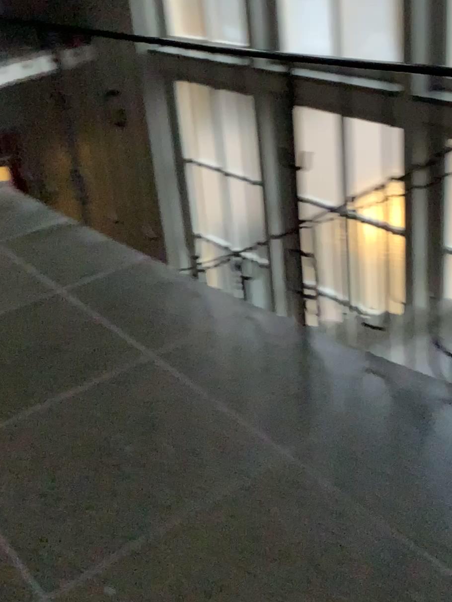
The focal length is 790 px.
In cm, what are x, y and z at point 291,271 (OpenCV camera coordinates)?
(21, -10, 259)

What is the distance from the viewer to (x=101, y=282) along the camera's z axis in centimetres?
309

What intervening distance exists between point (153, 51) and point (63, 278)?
0.97m

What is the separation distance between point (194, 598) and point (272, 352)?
96 centimetres

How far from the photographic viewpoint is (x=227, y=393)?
7.76 ft

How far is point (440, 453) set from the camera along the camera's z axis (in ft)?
6.69

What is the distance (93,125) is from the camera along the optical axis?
3.31 m

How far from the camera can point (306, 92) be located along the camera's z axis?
2314 millimetres

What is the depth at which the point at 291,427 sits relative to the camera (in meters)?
2.19

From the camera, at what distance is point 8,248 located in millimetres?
3462

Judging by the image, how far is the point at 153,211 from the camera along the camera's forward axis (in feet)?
10.1

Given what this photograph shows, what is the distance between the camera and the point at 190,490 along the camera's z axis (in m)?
2.01

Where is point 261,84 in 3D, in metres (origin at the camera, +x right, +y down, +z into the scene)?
(0.11, -0.66, 2.39)

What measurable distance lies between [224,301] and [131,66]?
94 cm

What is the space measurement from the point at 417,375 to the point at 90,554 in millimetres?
1075

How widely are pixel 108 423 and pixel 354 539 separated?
0.80 meters

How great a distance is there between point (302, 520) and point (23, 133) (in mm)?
2882

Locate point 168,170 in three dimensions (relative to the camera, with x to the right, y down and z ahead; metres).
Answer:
(-0.21, -0.48, 2.87)
